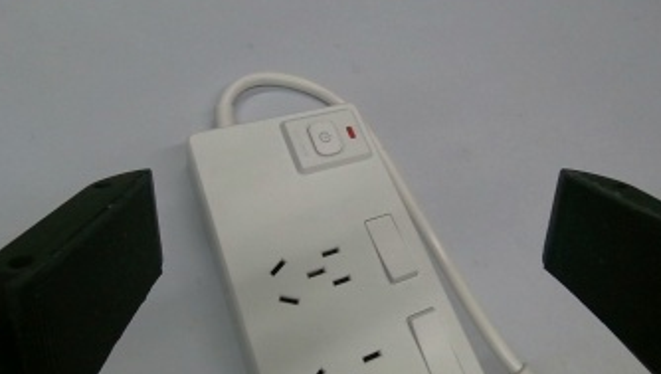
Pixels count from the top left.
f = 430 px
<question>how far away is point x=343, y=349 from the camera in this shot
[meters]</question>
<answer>0.165 m</answer>
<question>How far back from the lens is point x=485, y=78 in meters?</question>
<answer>0.280 m</answer>
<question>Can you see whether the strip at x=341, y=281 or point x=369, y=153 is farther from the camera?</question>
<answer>Point x=369, y=153</answer>
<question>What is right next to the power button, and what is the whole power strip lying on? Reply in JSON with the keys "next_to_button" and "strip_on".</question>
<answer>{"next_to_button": "small red indicator", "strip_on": "plain light grey surface"}</answer>
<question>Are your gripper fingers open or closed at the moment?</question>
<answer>My gripper fingers are open, with a wide gap between them.</answer>
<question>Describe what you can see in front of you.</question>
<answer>A white power strip with sockets, switches and a looped white cable lies on a plain pale surface, between two dark gripper fingers.</answer>
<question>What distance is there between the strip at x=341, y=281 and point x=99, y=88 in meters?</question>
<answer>0.157 m</answer>
